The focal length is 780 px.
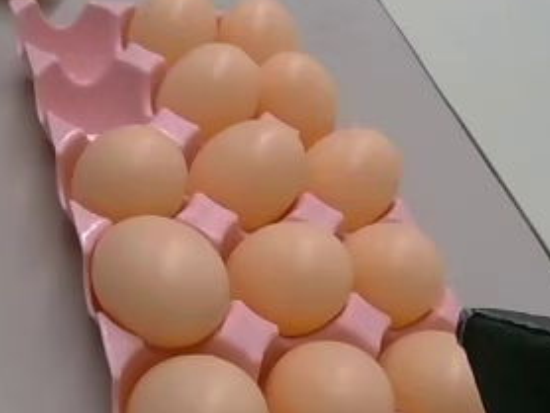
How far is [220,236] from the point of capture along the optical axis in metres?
0.271

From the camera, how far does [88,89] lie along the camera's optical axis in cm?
32.3

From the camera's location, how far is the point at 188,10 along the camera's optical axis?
0.349 m

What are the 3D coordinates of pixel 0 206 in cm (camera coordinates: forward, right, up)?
(28.7, -10.3, 0.1)

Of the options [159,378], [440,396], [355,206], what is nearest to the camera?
[159,378]

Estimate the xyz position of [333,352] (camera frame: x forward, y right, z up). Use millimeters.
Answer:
(246, 18, -46)

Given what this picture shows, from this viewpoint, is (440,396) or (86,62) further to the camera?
(86,62)

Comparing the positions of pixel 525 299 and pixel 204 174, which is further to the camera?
pixel 525 299

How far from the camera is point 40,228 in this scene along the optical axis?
288mm

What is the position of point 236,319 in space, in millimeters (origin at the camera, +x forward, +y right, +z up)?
(247, -12, -35)

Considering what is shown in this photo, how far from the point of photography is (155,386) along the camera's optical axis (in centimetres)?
21.9

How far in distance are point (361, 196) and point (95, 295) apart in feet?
0.389

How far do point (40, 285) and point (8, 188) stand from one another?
1.89 inches

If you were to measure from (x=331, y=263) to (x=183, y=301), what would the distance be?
0.057 meters

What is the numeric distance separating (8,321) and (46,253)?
35mm

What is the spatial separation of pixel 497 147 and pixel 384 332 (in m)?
0.206

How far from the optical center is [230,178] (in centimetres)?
28.3

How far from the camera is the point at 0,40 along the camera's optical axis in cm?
35.6

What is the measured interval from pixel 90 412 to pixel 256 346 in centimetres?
5.7

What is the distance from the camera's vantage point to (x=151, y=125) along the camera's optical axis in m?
0.299

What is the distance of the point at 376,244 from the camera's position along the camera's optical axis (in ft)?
0.947

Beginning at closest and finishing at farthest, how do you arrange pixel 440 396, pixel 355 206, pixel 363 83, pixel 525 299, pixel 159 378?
pixel 159 378 < pixel 440 396 < pixel 355 206 < pixel 525 299 < pixel 363 83

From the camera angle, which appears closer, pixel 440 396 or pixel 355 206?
pixel 440 396
